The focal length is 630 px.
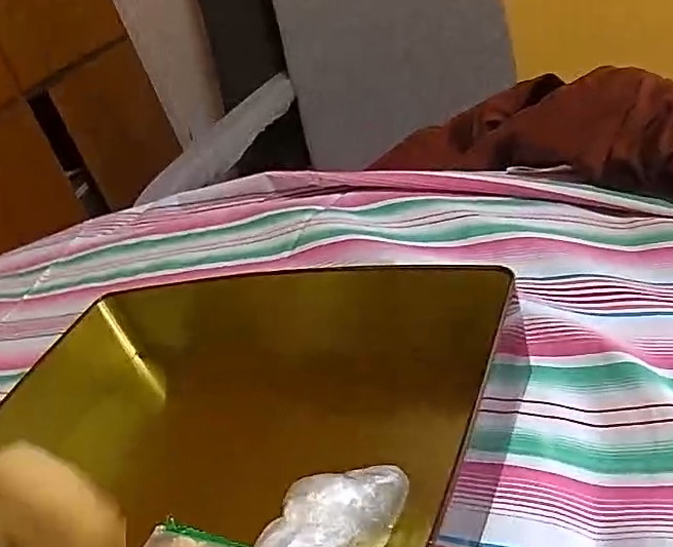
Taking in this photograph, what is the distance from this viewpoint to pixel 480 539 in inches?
8.57

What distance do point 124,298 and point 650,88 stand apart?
0.386 metres

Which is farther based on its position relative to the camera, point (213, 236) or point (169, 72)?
point (169, 72)

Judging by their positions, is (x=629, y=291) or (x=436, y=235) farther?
(x=436, y=235)

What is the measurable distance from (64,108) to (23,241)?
314 millimetres

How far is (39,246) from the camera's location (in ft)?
2.411

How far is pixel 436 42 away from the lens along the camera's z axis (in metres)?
0.937

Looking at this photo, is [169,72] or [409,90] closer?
[409,90]

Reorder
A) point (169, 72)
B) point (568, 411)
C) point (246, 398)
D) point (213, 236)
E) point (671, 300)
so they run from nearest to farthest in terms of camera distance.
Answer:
point (568, 411)
point (671, 300)
point (246, 398)
point (213, 236)
point (169, 72)

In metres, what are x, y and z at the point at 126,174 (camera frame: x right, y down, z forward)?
(-0.471, -0.241, 1.383)

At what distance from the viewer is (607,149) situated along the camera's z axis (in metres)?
0.405

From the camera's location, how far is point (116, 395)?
0.390 m

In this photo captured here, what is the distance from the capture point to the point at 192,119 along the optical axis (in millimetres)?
1538

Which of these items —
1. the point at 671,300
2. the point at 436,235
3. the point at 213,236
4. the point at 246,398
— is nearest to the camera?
the point at 671,300

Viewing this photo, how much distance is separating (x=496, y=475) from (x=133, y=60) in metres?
1.453

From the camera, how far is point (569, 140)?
1.425 ft

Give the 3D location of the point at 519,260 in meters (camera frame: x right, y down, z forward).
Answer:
(0.109, -0.011, 0.369)

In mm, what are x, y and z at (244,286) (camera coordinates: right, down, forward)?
(-51, 7, 352)

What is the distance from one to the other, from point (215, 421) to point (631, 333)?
22.4cm

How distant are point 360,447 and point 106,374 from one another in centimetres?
20.0

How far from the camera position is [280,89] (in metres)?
1.054

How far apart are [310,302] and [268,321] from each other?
0.034 meters

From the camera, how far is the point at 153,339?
1.329 feet
